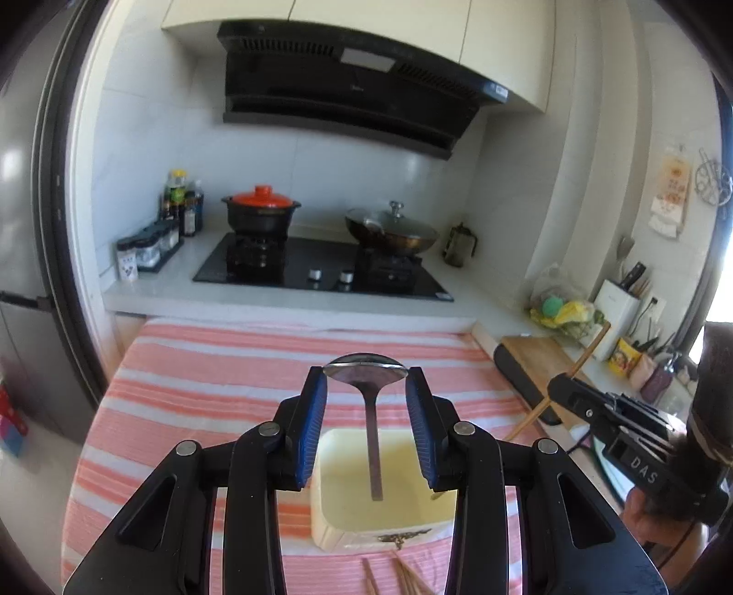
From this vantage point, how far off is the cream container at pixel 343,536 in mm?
198 millimeters
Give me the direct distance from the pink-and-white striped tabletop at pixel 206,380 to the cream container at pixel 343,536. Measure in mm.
371 millimeters
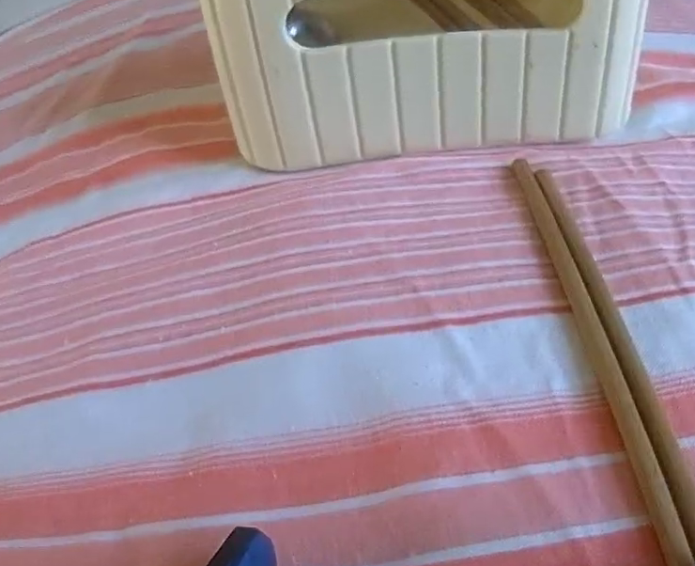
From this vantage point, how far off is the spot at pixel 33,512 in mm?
135 millimeters
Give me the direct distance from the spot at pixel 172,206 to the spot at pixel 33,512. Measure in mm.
121 millimeters
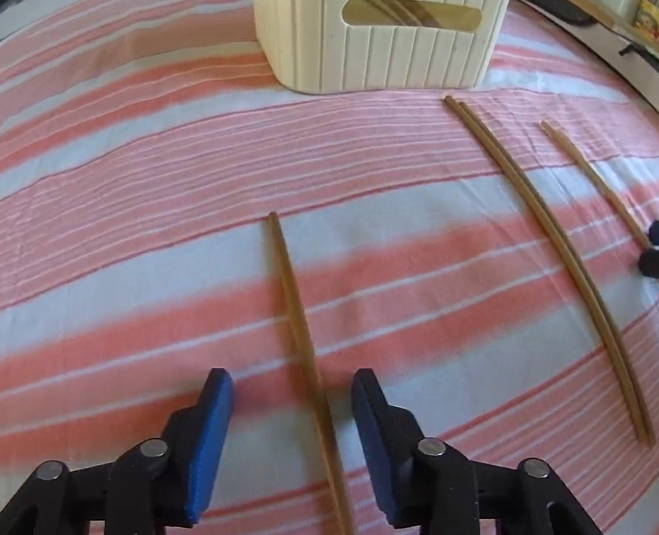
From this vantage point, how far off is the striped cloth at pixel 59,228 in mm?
144 millimeters
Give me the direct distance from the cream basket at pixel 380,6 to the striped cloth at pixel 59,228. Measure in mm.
208 millimeters
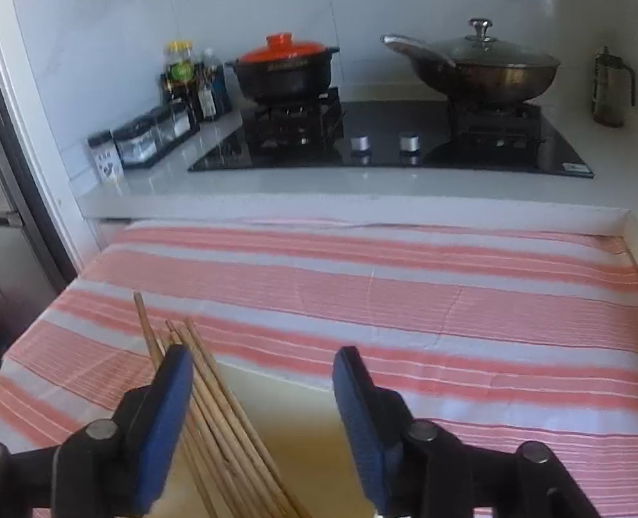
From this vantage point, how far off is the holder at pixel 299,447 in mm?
241 millimeters
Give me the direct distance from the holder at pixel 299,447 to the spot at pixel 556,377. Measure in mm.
267 millimeters
